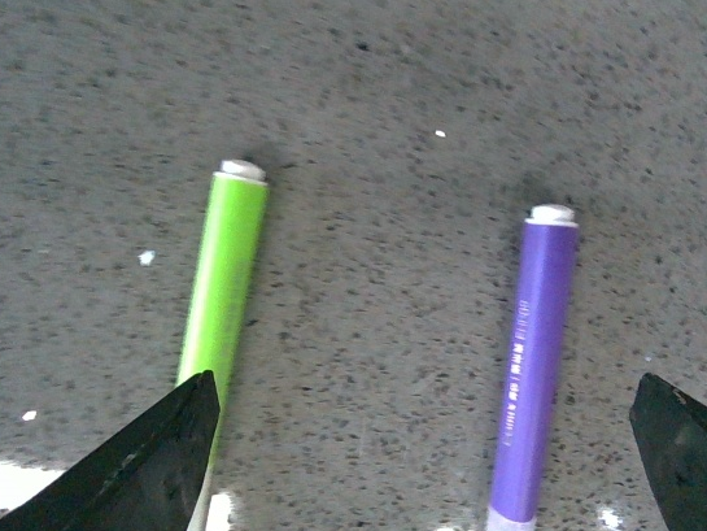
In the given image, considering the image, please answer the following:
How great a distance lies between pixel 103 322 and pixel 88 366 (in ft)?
0.051

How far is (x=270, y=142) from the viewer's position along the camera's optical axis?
163 millimetres

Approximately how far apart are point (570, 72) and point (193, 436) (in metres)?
0.146

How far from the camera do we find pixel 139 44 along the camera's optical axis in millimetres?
164

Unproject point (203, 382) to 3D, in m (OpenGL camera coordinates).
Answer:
(-0.027, -0.021, -0.094)

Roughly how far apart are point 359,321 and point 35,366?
0.107 meters

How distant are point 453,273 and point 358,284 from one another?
30 millimetres

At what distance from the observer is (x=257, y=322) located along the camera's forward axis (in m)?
0.167

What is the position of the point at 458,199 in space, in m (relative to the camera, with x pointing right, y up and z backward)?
(0.033, 0.020, -0.161)

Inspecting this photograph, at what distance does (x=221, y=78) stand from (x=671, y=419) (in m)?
0.149

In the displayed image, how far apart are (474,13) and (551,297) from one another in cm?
8.9

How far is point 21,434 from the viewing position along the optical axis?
173 mm

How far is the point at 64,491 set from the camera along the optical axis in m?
0.067

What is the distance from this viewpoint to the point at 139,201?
0.166m

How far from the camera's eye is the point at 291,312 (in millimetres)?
166

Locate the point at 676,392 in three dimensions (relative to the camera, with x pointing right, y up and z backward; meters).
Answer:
(0.057, -0.022, -0.088)

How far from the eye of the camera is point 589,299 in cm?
16.0

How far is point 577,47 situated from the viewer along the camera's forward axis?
0.157 metres
